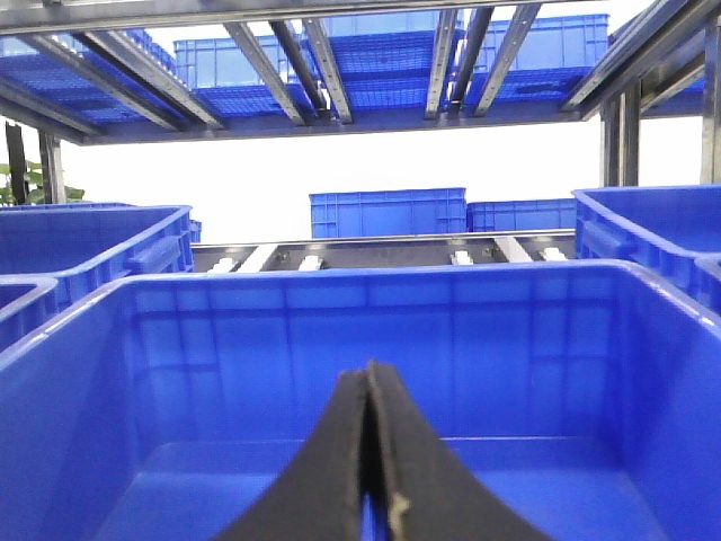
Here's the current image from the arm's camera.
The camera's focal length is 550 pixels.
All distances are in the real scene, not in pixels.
Query: how far apart the point at (604, 141) and the point at (382, 343)
Result: 66.3 in.
Query: Of the point at (168, 237) and the point at (604, 141), is the latter farther from the camera? True or false?
Result: True.
Query: Can you tell how much farther the camera is from the point at (114, 215) than from the point at (101, 419)?
Result: 14.9 in.
Query: Let me know the depth of the point at (233, 121).
Result: 82.2 in.
Query: Please tell me the depth of the point at (64, 109) as seen from the camera.
Result: 74.1 in.
